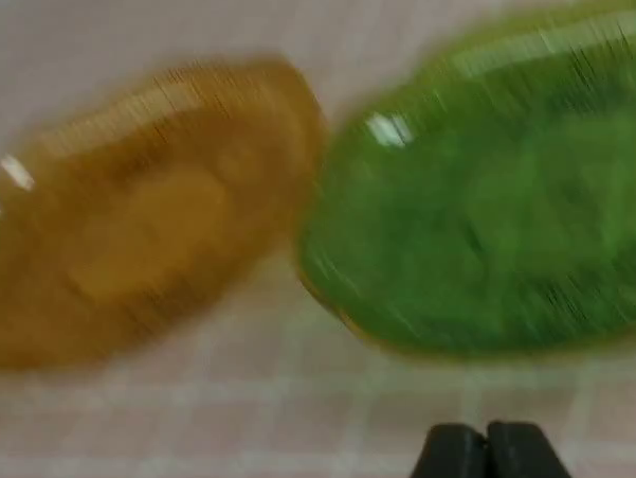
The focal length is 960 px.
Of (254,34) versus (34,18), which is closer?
(254,34)

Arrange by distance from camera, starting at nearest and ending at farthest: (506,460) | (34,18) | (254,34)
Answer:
1. (506,460)
2. (254,34)
3. (34,18)

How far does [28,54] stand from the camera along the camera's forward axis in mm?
611

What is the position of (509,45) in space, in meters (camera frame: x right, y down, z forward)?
(0.072, -0.073, 0.357)

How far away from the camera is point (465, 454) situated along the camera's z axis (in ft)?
0.34

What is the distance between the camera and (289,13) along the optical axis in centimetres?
52.8

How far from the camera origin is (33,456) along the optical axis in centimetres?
35.6

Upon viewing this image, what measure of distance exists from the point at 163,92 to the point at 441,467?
1.134 ft

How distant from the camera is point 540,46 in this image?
1.158ft

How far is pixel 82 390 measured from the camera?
36.3 cm

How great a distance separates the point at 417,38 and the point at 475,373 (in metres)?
0.21

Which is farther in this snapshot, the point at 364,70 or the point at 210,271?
the point at 364,70

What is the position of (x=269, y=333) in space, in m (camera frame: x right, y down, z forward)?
(-0.017, 0.034, 0.347)

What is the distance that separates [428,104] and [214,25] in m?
0.23

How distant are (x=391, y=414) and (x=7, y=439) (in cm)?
14.5

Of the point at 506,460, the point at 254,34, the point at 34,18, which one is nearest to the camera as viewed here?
the point at 506,460

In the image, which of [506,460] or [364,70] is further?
[364,70]

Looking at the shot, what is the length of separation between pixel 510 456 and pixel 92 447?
268 mm

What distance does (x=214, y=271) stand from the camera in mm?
370

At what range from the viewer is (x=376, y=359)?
1.056 feet

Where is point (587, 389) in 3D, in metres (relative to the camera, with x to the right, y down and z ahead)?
(0.083, 0.046, 0.287)

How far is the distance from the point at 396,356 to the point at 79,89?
0.31 m

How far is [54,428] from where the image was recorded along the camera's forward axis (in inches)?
14.12
